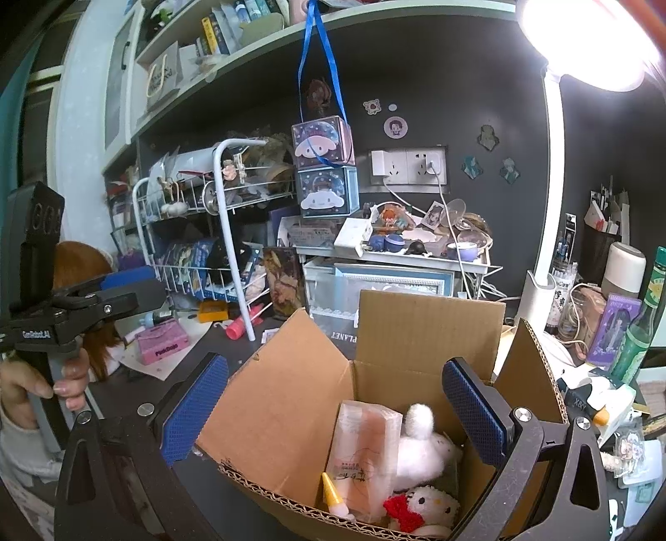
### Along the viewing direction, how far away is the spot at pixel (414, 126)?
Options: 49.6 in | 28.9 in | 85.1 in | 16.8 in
16.8 in

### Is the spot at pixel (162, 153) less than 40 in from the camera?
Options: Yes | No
Yes

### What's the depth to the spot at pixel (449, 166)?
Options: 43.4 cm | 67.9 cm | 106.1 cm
43.4 cm

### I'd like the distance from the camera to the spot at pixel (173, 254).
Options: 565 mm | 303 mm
565 mm

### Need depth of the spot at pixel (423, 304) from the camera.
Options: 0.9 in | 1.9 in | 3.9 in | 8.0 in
8.0 in

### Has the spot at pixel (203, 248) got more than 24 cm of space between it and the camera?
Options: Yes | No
Yes

